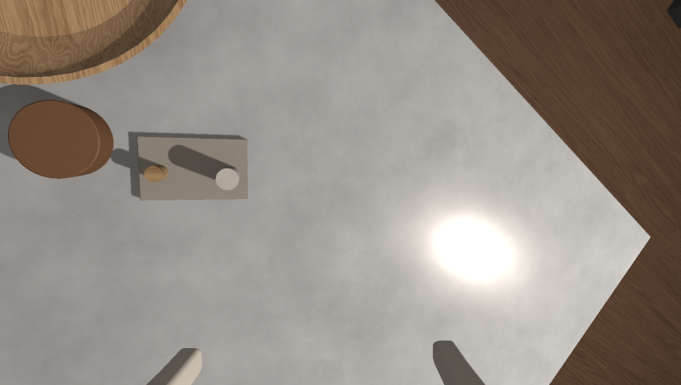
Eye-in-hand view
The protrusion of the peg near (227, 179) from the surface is 3.9 cm.
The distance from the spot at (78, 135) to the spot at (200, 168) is 8.6 cm.
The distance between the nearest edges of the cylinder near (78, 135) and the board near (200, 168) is 1.9 cm.
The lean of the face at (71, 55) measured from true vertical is 59°.
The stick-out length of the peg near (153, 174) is 2.1 cm.
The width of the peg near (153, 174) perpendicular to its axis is 1.3 cm.
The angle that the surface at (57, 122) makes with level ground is 0°.
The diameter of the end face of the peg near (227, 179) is 1.7 cm.
